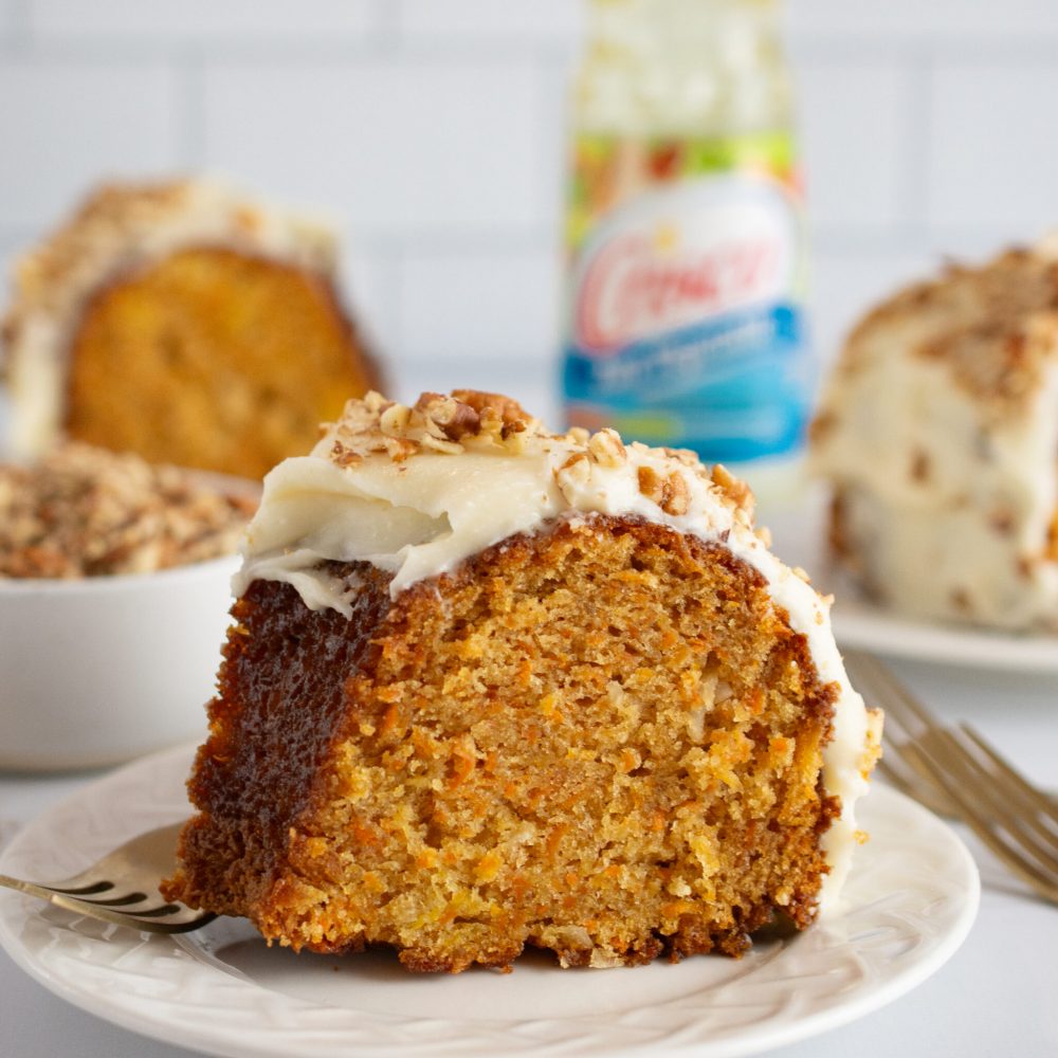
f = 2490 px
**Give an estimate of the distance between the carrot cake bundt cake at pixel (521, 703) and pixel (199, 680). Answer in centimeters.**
11.1 centimeters

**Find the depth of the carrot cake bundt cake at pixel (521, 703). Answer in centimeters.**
37.0 centimeters

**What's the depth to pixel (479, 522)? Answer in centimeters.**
36.1 centimeters

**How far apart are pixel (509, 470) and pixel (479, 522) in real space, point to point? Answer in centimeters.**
1.1 centimeters

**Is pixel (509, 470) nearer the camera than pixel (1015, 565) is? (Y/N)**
Y

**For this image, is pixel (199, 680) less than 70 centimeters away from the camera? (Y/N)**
Y

